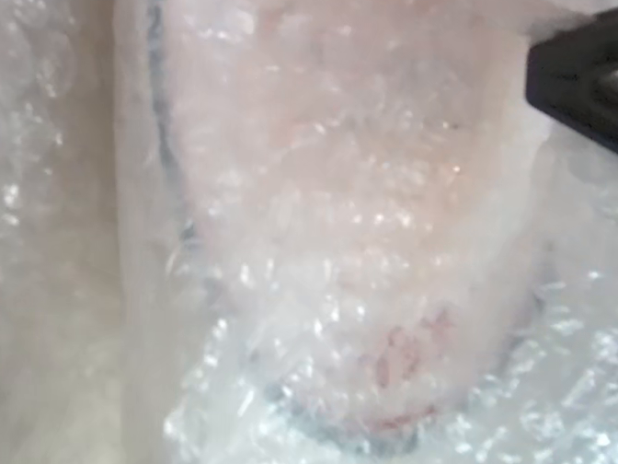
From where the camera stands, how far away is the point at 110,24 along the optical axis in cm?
10.6

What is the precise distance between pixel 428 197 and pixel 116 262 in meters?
0.089

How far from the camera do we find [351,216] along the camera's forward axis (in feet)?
0.497

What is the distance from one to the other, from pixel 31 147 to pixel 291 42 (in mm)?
57

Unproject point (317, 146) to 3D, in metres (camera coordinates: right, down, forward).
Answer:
(0.001, -0.018, 0.139)

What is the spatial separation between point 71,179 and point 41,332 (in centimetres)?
2.7

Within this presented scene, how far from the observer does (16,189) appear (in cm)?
9.9

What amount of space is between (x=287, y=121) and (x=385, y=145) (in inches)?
1.30

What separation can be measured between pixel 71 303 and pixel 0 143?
31mm

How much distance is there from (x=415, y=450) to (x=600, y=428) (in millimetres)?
47

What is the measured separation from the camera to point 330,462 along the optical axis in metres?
0.159

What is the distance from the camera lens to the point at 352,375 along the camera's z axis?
0.160 metres

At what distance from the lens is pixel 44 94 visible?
0.100 m

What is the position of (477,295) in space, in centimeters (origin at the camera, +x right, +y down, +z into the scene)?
(4.4, 1.6, 19.2)

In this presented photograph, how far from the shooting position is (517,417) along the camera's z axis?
0.619ft

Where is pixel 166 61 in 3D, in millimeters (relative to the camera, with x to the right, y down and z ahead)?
(-27, -30, 112)

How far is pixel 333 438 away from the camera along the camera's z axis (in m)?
0.159

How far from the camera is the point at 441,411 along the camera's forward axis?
0.186 metres
